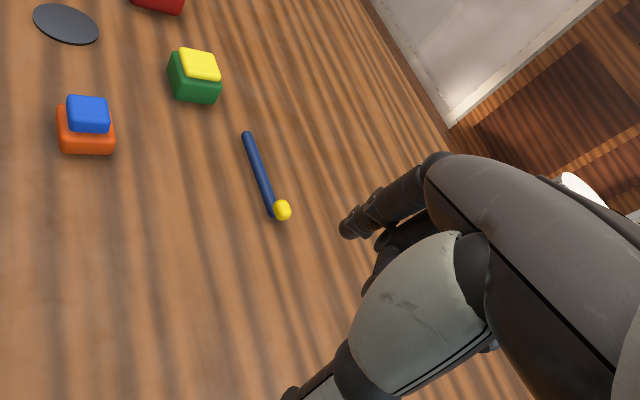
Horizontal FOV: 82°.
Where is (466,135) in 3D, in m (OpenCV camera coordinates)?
(1.141, -0.502, 2.885)

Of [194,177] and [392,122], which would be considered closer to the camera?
[194,177]

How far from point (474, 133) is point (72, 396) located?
296.8cm

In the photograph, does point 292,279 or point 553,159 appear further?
point 553,159

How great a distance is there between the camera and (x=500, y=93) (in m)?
2.67

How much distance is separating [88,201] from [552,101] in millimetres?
2751

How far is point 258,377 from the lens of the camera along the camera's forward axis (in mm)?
375

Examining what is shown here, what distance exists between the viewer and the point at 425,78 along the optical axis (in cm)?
316.5

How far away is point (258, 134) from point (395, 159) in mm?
304

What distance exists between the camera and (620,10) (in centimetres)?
212.1

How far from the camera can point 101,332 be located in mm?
322

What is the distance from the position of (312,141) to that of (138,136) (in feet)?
0.90

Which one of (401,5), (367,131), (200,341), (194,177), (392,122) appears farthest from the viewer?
(401,5)

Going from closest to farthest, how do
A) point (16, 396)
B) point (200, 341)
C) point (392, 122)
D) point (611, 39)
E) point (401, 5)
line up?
point (16, 396) < point (200, 341) < point (392, 122) < point (611, 39) < point (401, 5)

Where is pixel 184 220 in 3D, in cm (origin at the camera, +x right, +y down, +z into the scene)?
(-15.4, 2.3, 42.1)

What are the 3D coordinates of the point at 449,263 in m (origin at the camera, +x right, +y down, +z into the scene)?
(0.026, 0.013, 0.073)

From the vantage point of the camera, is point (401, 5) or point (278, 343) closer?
point (278, 343)

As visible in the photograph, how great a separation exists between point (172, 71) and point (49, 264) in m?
0.29

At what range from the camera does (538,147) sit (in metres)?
2.48

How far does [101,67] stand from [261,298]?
1.157 ft

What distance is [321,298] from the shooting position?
467mm

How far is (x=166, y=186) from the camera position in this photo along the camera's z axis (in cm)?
43.1

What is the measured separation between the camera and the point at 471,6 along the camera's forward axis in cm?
285.0
